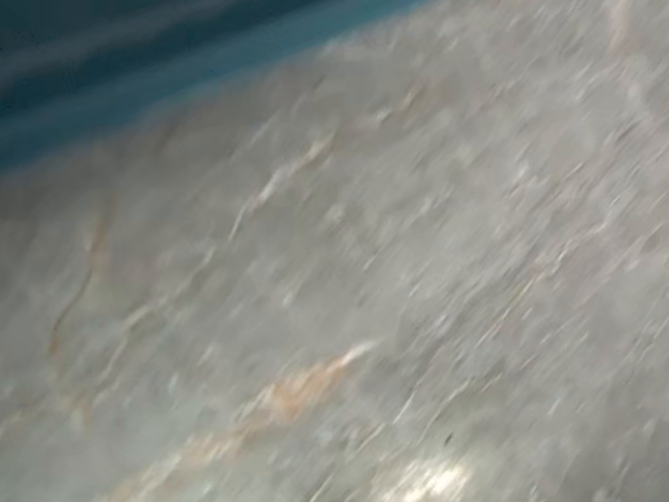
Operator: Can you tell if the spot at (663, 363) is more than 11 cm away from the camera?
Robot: Yep.
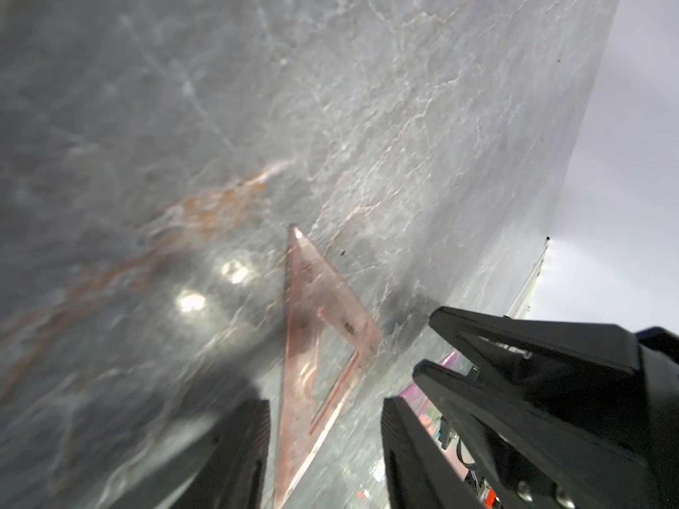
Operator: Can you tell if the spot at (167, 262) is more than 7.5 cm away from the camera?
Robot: Nope.
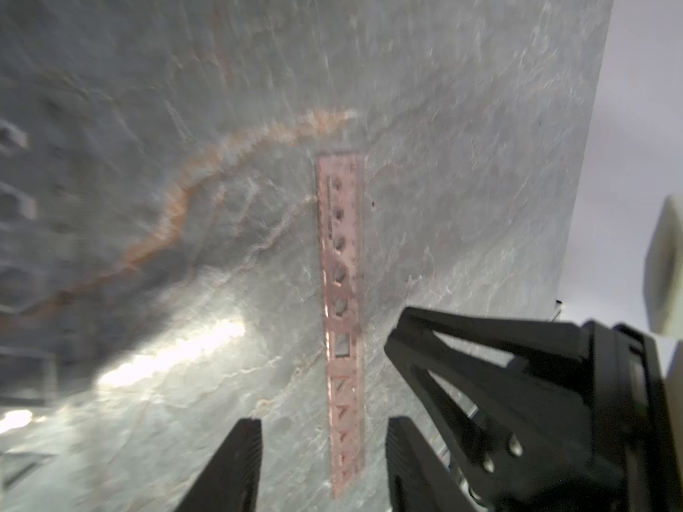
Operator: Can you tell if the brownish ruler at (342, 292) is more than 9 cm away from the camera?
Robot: Yep.
